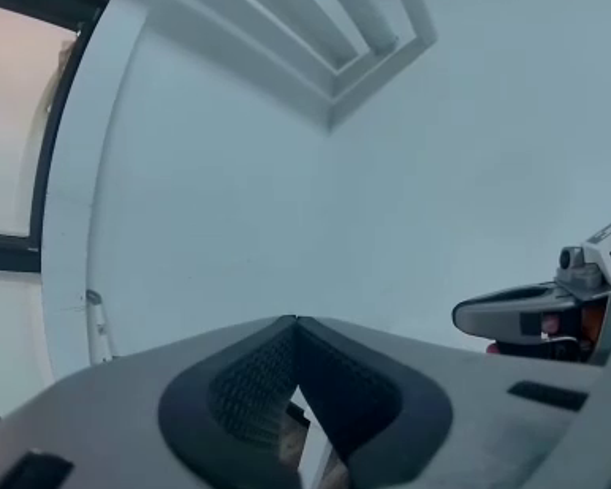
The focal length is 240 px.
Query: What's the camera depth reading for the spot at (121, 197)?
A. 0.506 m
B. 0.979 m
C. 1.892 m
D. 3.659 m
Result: A. 0.506 m
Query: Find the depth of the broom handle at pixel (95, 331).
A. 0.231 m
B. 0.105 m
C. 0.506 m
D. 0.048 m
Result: C. 0.506 m
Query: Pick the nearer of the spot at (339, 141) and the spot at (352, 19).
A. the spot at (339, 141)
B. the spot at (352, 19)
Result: B. the spot at (352, 19)
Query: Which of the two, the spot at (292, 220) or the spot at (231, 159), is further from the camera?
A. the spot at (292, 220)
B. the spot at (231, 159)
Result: A. the spot at (292, 220)
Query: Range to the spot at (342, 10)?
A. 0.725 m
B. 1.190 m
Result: A. 0.725 m
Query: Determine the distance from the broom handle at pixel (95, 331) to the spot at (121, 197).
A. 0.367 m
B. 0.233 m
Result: A. 0.367 m
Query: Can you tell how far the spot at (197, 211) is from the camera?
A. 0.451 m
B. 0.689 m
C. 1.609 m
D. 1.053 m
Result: B. 0.689 m
